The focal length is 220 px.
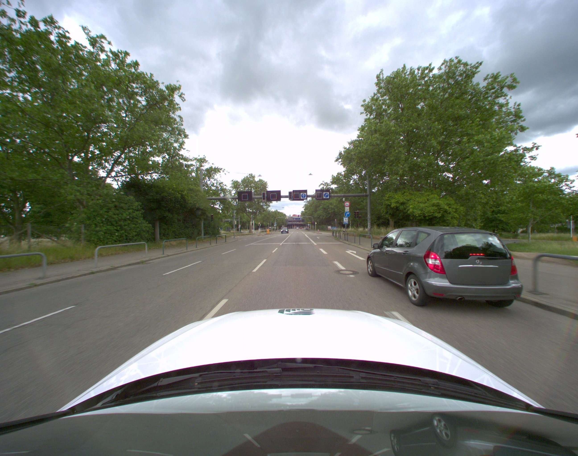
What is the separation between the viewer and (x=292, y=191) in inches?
1093

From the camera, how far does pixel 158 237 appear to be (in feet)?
62.7

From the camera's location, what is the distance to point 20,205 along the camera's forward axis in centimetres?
1666

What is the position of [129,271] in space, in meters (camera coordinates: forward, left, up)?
(8.64, 6.54, -1.75)

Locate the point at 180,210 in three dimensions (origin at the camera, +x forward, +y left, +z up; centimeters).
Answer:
(1995, 1033, 145)

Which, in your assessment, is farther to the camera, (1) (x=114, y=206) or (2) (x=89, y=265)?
(1) (x=114, y=206)

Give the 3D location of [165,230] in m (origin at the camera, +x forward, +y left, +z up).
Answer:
(20.74, 12.23, -0.33)

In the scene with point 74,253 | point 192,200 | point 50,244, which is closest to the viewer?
point 50,244

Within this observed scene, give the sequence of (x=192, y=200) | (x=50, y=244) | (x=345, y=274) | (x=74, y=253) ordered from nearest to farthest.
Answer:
(x=345, y=274) → (x=50, y=244) → (x=74, y=253) → (x=192, y=200)

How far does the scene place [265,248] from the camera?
16402 millimetres

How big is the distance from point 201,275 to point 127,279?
2.33 m

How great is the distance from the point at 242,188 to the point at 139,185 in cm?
3779

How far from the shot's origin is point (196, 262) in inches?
405

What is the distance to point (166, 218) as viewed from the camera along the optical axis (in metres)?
19.4

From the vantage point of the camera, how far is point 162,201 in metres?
17.8

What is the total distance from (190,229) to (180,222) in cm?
145

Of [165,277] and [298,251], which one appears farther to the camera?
[298,251]

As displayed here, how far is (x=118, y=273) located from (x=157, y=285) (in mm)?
3446

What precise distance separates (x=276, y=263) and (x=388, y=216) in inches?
585

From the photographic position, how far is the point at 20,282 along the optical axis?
257 inches

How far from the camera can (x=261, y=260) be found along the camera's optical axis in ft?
33.7

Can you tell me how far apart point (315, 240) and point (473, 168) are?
15.7 m

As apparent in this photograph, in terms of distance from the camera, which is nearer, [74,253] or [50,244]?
[50,244]
